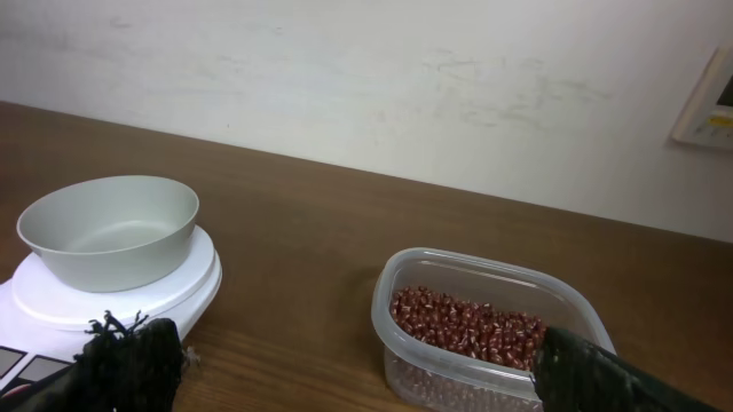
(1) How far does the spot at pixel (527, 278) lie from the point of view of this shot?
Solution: 0.305 m.
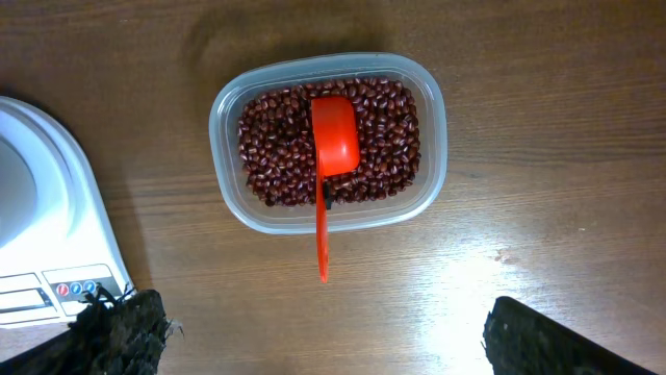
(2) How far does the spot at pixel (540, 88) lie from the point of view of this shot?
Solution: 0.287 m.
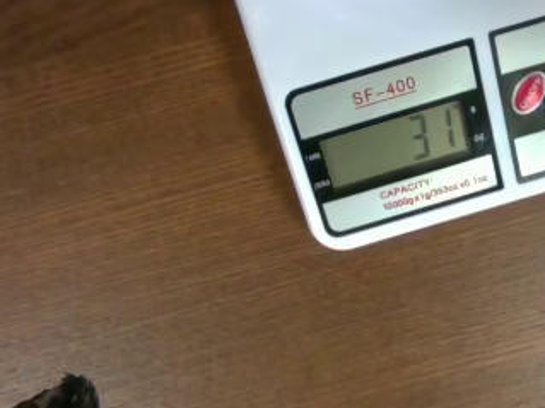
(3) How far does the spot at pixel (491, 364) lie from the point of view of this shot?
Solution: 0.222 m.
